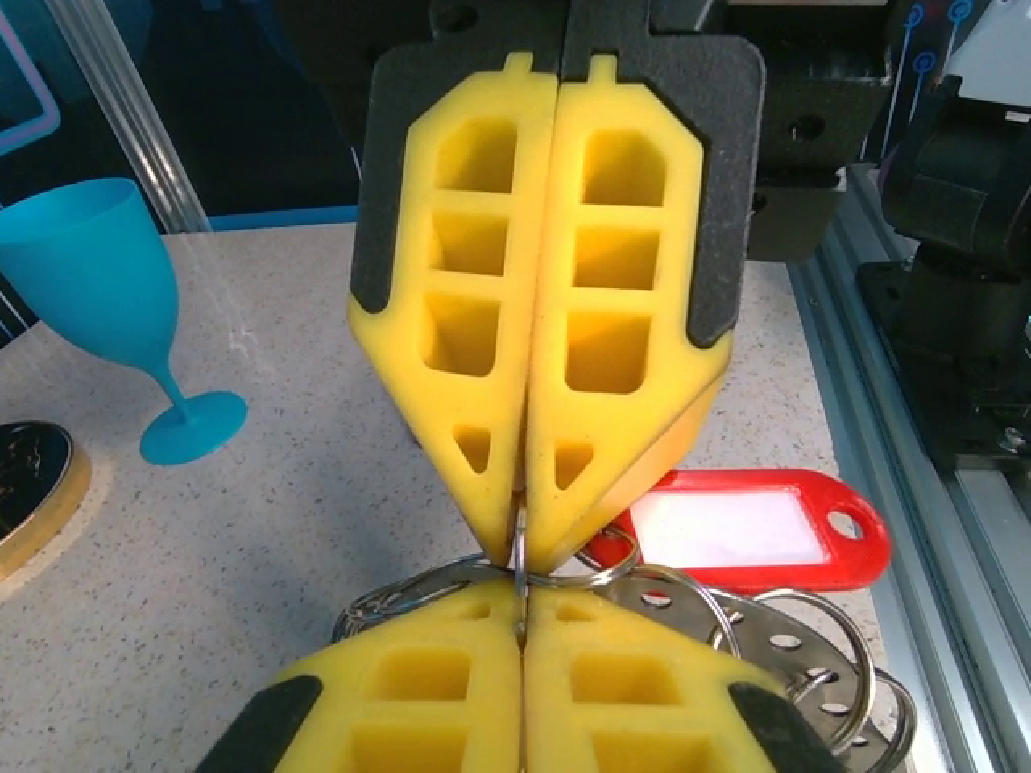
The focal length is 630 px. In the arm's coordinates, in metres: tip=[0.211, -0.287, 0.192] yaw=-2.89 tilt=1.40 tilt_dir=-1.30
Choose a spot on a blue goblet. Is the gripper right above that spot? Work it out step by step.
Blue goblet: pixel (84, 256)
Spot straight below the gripper: (523, 615)
Offset right in the picture ≈ -0.234 m
Offset up in the picture ≈ 0.240 m
Picture right, in the arm's axes = (cos(yaw), sin(yaw)) = (cos(-2.89), sin(-2.89)) = (-0.969, -0.249)
Picture up, in the arm's axes = (-sin(yaw), cos(yaw)) = (0.249, -0.969)
Move = offset right * picture right + offset up * picture up = -0.234 * (-0.969, -0.249) + 0.240 * (0.249, -0.969) = (0.287, -0.174) m
New position = tip + move = (0.211, -0.287) + (0.287, -0.174) = (0.498, -0.461) m
Distance to move = sqrt(0.287^2 + (-0.174)^2) = 0.336 m
Lined up (within 0.02 m)? 0.336 >= 0.02, so no
